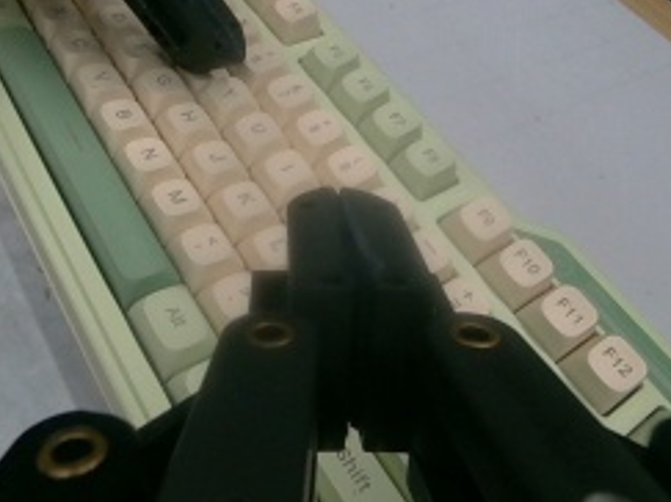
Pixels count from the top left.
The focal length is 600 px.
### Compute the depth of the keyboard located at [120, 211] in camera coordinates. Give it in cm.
The camera is 17.2 cm from the keyboard located at [120, 211].

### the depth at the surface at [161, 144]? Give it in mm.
About 189 mm.

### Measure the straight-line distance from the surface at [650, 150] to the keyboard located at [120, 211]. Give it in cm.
Straight line: 26.6 cm.

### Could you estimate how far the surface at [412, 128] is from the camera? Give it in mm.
Roughly 212 mm from the viewpoint.

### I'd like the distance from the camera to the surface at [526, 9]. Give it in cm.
I'd estimate 36.3 cm.

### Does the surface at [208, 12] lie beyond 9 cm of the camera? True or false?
true

